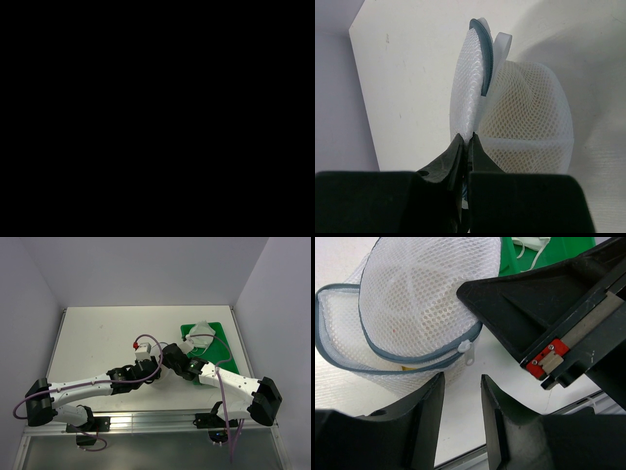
### Is pixel <453, 14> nearer to the camera than pixel <589, 93>, or the other way round? Return JSON.
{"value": "pixel <589, 93>"}

### depth of pixel <557, 117>
(Unit: cm) Return JSON.
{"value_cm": 18.5}

### Which is further off, pixel <476, 119> or pixel <608, 77>? Return JSON.
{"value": "pixel <608, 77>"}

### Work out how far pixel <350, 88> is from the camera's viewpoint. (Unit: cm) Return JSON.
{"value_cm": 69.2}

### For the log: distance between pixel <476, 119> and pixel <548, 82>, in cm? Return JSON.
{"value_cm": 12.1}

### Can you tell how far pixel <548, 82> is from the camera, in cm? Return JSON.
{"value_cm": 20.7}

